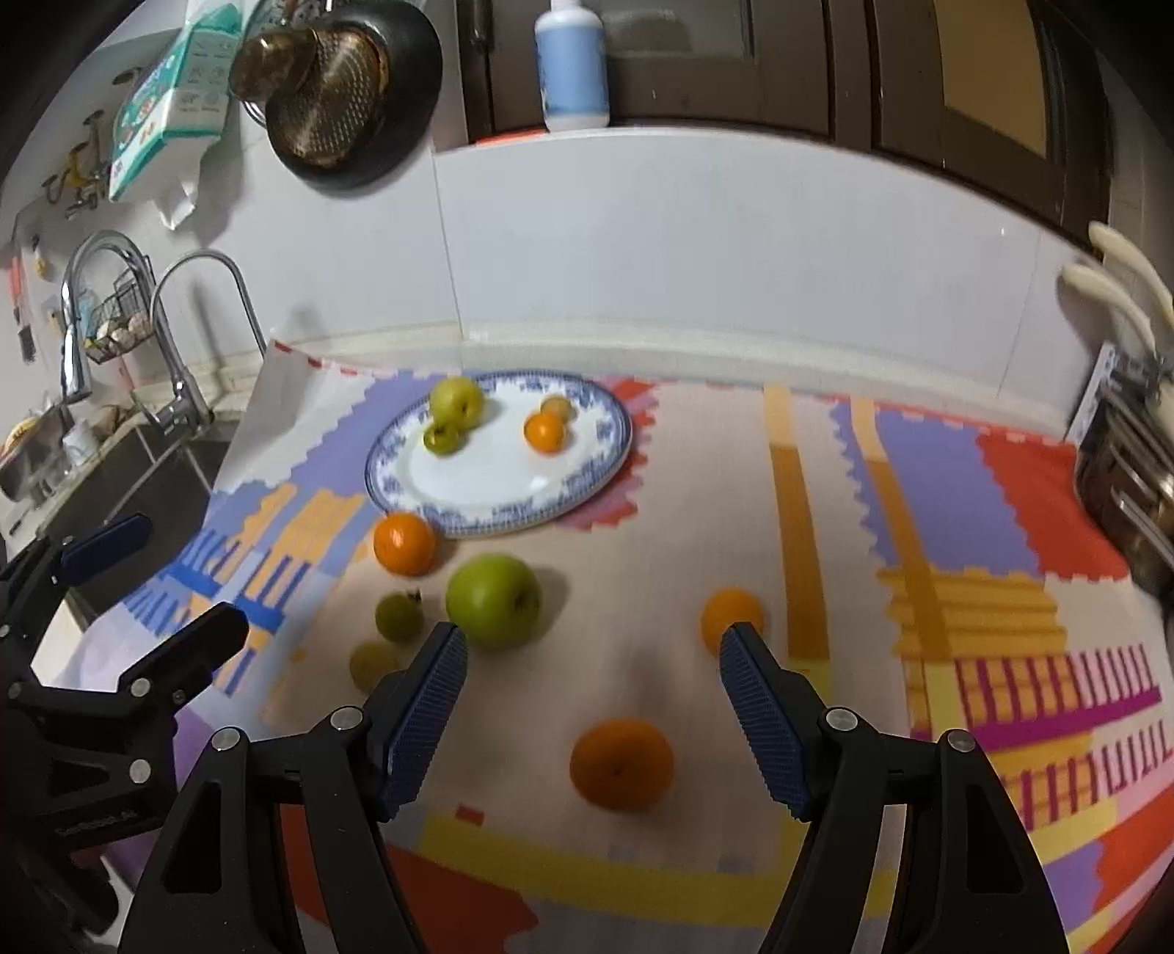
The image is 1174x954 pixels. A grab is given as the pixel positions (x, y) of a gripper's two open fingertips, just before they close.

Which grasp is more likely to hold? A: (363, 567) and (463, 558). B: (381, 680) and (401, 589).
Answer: A

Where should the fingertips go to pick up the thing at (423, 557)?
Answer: [[368, 559], [460, 546]]

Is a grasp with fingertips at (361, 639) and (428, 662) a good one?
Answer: No

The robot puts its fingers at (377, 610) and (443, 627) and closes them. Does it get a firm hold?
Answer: Yes

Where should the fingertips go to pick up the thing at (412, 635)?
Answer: [[362, 633], [450, 614]]

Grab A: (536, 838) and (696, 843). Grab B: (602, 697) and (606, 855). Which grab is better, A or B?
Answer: B

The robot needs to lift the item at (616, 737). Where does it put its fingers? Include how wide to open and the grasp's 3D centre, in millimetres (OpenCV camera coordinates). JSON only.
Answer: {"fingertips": [[547, 771], [696, 769]], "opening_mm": 64, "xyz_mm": [12, 115, 169]}

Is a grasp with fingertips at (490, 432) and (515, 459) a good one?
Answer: No

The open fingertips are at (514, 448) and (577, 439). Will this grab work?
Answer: Yes

